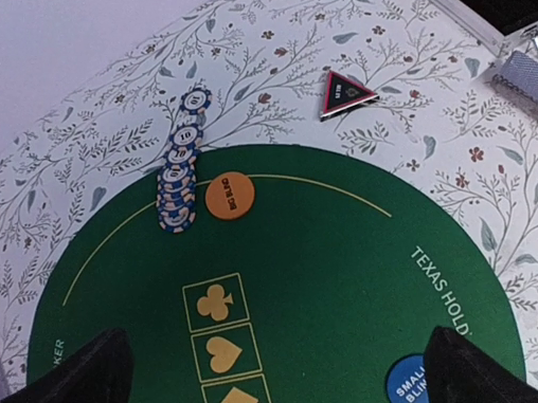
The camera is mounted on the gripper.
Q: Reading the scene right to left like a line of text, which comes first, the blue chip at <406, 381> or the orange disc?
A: the blue chip
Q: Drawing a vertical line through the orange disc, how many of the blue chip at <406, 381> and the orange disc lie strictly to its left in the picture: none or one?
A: none
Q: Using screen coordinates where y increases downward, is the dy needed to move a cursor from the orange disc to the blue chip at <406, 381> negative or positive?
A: positive
